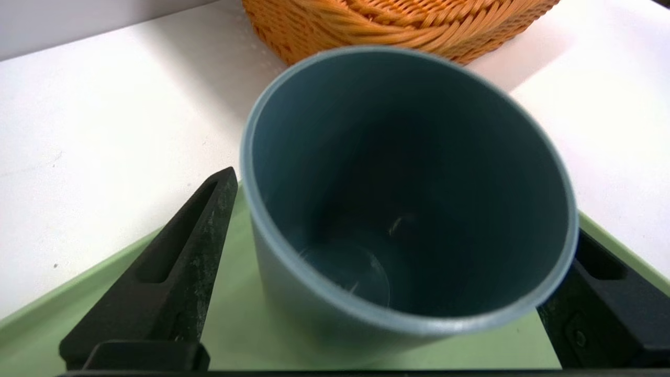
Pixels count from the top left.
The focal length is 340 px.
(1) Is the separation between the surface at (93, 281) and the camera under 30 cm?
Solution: yes
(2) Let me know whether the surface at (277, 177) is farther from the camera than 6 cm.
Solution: yes
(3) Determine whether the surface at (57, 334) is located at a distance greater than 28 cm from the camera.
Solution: no
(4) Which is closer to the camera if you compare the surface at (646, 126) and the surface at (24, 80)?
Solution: the surface at (24, 80)
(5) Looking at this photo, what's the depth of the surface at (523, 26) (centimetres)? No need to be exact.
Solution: 28 cm
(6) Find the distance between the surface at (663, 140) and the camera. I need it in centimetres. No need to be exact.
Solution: 26 cm
